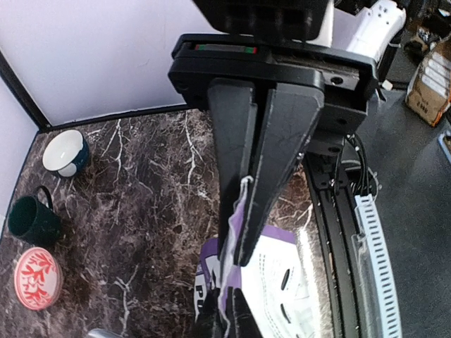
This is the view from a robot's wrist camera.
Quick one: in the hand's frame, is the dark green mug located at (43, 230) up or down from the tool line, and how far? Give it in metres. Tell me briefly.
Go 0.160 m down.
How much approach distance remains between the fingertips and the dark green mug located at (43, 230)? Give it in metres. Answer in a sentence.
The approach depth from the fingertips to the dark green mug located at (43, 230) is about 0.217 m.
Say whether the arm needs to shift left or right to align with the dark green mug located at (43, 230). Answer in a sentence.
To center on the dark green mug located at (43, 230), the arm must translate left.
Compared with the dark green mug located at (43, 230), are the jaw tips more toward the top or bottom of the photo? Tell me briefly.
The jaw tips are closer to the bottom edge than the dark green mug located at (43, 230).
